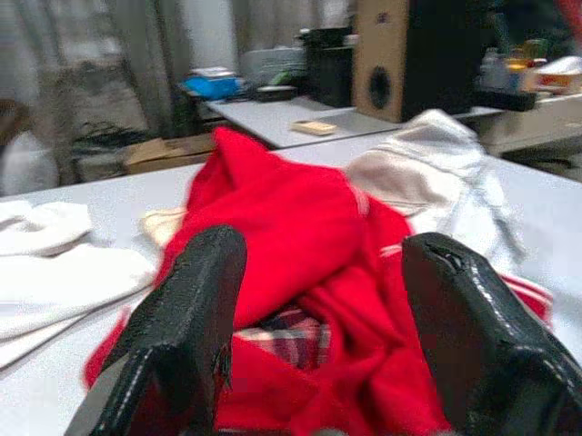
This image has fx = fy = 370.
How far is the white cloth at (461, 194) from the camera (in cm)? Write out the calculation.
Actual span: about 18.3 cm
Opposite edges: (387, 138), (519, 238)
Apparent span = sqrt((519 - 387)^2 + (238 - 138)^2) = 166 px
Depth = focal length * actual span / apparent span = 370 * 18.3 / 166 = 40.8 cm
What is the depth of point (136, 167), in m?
1.266
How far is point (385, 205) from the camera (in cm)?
36.5
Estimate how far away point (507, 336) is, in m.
0.061
